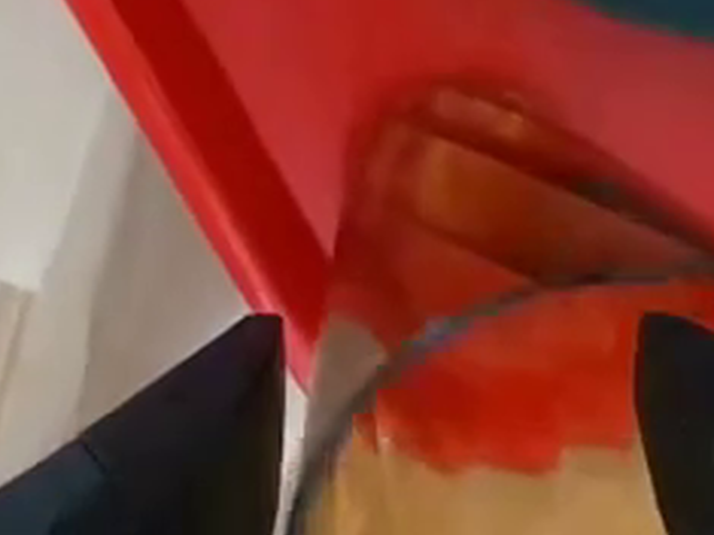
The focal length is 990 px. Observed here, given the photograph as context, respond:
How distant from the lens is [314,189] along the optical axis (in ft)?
0.937

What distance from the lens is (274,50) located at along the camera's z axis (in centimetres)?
26.8

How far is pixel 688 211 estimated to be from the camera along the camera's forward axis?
0.292 metres

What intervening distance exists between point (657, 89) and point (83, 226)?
0.170m

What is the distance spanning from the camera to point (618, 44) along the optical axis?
27.1 centimetres

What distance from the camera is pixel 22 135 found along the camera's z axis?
0.275 m

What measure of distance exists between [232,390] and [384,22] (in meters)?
0.199

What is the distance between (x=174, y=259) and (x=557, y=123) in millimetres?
119

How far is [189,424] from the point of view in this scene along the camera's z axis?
0.253ft

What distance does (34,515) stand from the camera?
2.50 inches

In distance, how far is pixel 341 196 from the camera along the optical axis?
0.939ft

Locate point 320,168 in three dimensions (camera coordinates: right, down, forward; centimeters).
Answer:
(-1.0, -2.9, 28.3)

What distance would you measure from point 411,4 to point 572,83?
0.169 ft

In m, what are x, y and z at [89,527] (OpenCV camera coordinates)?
(-0.016, 0.016, 0.062)

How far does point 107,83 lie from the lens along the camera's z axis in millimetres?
269

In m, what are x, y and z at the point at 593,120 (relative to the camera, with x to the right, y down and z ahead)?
(0.069, -0.043, 0.280)
